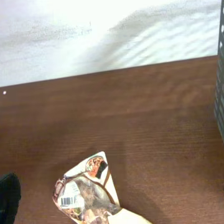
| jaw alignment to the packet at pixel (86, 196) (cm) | left by 6.5, down by 18.8 |
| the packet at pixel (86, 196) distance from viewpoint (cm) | 32.0 |
